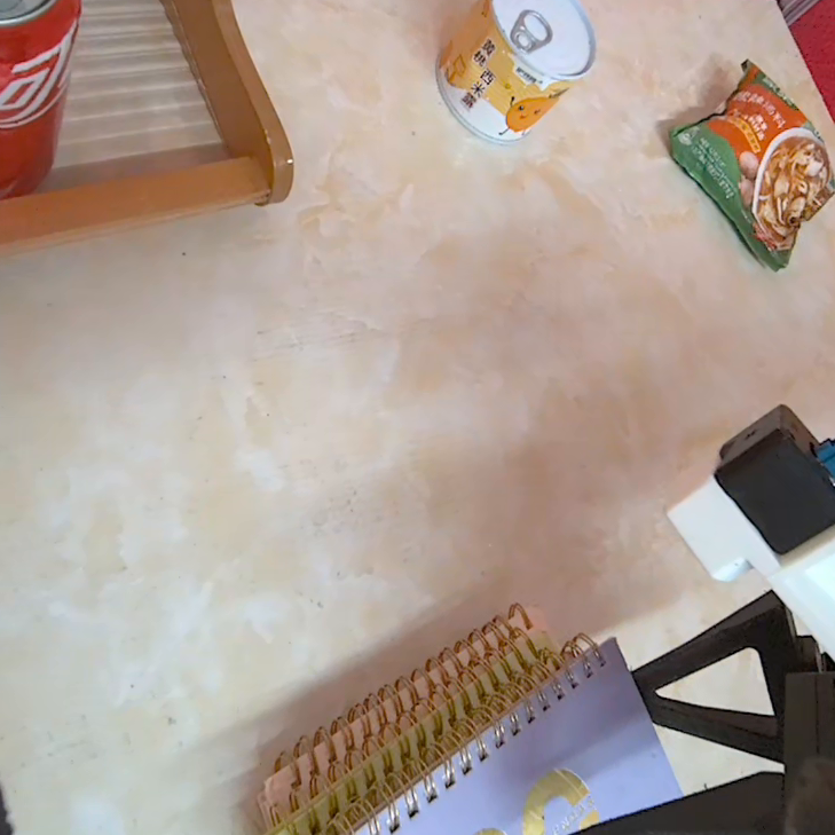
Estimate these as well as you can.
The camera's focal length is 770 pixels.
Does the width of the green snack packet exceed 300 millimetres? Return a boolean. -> False
